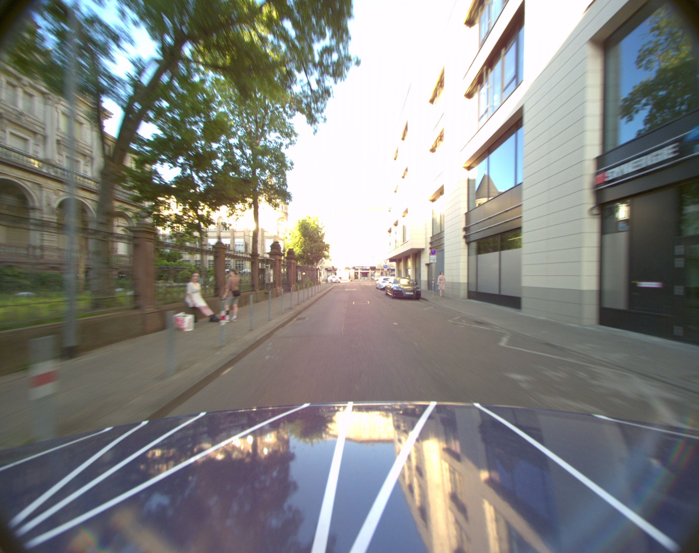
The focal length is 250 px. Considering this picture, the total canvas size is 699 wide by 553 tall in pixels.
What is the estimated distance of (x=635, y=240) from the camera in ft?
20.6

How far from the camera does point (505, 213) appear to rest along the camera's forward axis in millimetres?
11331

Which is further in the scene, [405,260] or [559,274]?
[405,260]

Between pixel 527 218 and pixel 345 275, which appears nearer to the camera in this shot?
pixel 527 218

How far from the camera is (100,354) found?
4504 mm

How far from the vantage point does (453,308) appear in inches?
497

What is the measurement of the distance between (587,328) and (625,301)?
3.76 ft

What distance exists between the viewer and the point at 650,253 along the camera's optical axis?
19.6ft

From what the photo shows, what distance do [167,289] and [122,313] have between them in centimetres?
141

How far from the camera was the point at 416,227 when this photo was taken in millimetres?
22667

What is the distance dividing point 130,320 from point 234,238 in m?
61.9

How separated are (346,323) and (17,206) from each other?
2716cm

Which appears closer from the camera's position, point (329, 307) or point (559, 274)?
point (559, 274)

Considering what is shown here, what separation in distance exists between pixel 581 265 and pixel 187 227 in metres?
14.0

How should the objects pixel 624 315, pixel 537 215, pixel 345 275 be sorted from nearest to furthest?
pixel 624 315 → pixel 537 215 → pixel 345 275

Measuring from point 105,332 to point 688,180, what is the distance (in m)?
12.3

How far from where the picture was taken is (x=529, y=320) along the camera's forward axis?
29.3ft

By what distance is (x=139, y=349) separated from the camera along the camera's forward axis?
16.8 ft

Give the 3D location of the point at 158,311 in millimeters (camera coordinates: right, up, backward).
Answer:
(-5224, -869, -6658)

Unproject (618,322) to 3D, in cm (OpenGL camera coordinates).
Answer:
(734, -119, -673)

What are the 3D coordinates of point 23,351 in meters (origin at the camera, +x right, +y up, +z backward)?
(-4.76, -1.05, -3.56)

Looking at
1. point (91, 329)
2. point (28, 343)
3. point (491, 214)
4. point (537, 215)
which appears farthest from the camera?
point (491, 214)

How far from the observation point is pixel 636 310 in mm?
6294
